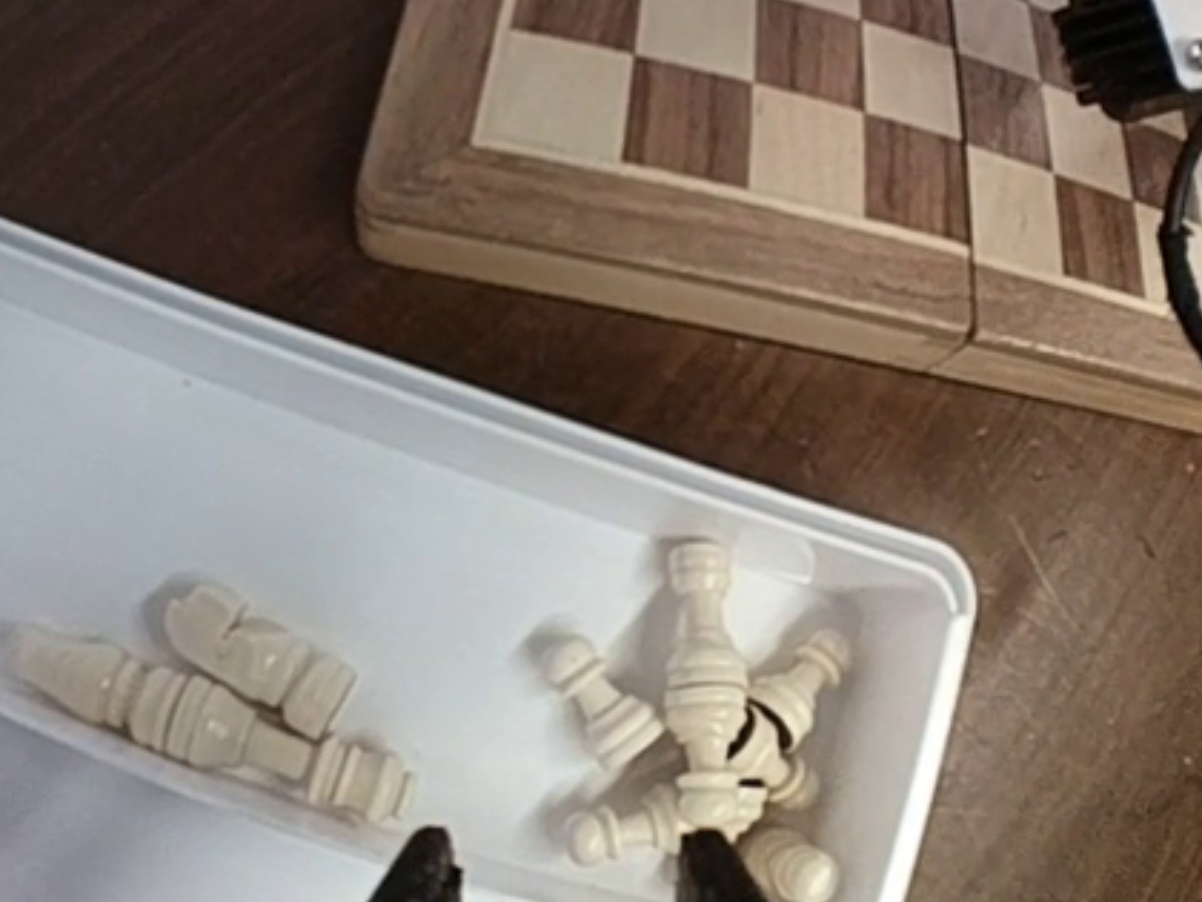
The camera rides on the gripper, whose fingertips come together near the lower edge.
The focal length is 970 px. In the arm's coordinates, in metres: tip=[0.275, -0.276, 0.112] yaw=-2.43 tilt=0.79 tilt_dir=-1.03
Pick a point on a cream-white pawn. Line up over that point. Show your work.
Cream-white pawn: at (622, 723)
Where the gripper would land: (493, 798)
Offset right in the image ≈ 0.024 m
Offset up in the image ≈ 0.015 m
Image right, in the arm's axes = (cos(yaw), sin(yaw)) = (cos(-2.43), sin(-2.43)) = (-0.757, -0.653)
Image up, in the arm's axes = (-sin(yaw), cos(yaw)) = (0.653, -0.757)
Move = offset right × image right + offset up × image up = 0.024 × (-0.757, -0.653) + 0.015 × (0.653, -0.757) = (-0.008, -0.027) m
Target = tip + move = (0.275, -0.276) + (-0.008, -0.027) = (0.267, -0.303) m
Distance to move = √((-0.008)² + (-0.027)²) = 0.028 m
Lined up before the move (within 0.02 m)? 0.028 ≥ 0.02, so no
